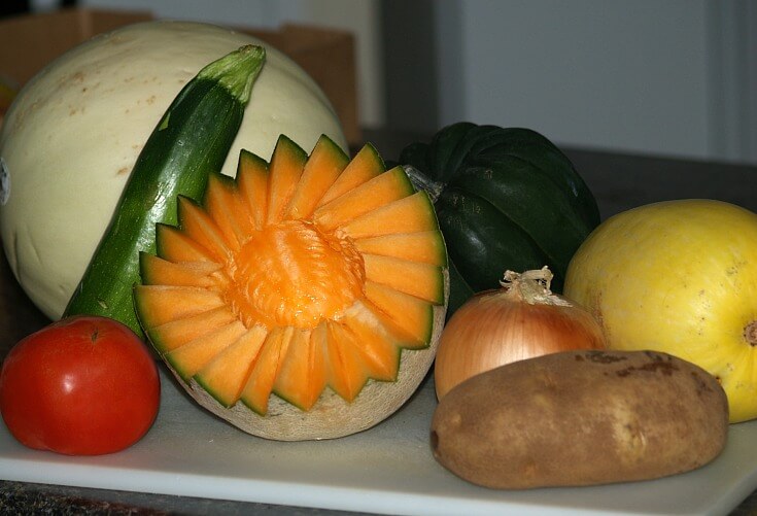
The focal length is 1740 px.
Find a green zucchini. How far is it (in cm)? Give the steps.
Location: (168, 179)
Opposite edges: (88, 313), (248, 45)
Apparent size = sqrt((248 - 88)^2 + (313 - 45)^2) = 312 px
Physical size ≈ 16.4 cm
Depth = focal length * physical size / apparent size = 1740 * 16.4 / 312 = 91.5 cm
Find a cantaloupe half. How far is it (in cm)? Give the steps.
Location: (299, 294)
Opposite edges: (160, 352), (441, 235)
Apparent size = sqrt((441 - 160)^2 + (352 - 235)^2) = 304 px
Physical size ≈ 14.3 cm
Depth = focal length * physical size / apparent size = 1740 * 14.3 / 304 = 81.8 cm
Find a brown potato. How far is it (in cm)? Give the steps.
Location: (581, 421)
Opposite edges: (431, 432), (727, 409)
Apparent size = sqrt((727 - 431)^2 + (432 - 409)^2) = 297 px
Physical size ≈ 13.0 cm
Depth = focal length * physical size / apparent size = 1740 * 13.0 / 297 = 76.2 cm
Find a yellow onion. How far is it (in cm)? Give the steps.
Location: (512, 329)
Opposite edges: (438, 353), (580, 306)
Apparent size = sqrt((580 - 438)^2 + (353 - 306)^2) = 150 px
Physical size ≈ 7.1 cm
Depth = focal length * physical size / apparent size = 1740 * 7.1 / 150 = 82.4 cm
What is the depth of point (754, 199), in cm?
123.6
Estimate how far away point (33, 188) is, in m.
0.974
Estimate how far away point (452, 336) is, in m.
0.831
